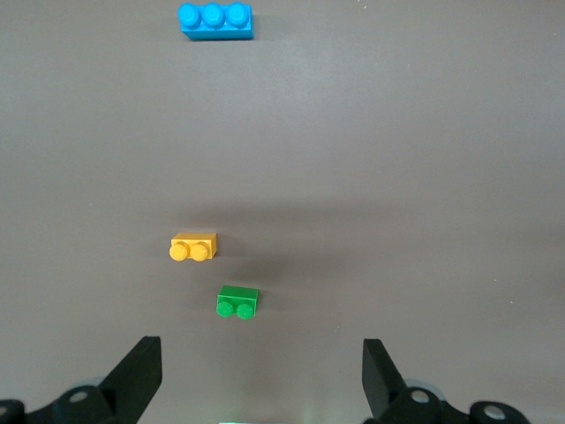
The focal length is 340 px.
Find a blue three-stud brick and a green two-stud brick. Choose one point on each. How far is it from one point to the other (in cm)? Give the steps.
Blue three-stud brick: at (215, 20), depth ≈ 44.6 cm
Green two-stud brick: at (237, 302), depth ≈ 54.3 cm
Offset in the image plane ≈ 39.4 cm
Depth offset = 54.3 − 44.6 = 9.7 cm
Distance = √(offset in the image plane² + depth offset²) = √(39.4² + 9.7²) = 40.6 cm
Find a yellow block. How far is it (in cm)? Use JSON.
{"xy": [193, 246], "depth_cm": 51.4}
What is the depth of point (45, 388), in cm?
66.1
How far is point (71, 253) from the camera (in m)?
0.578
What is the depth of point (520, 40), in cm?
47.6
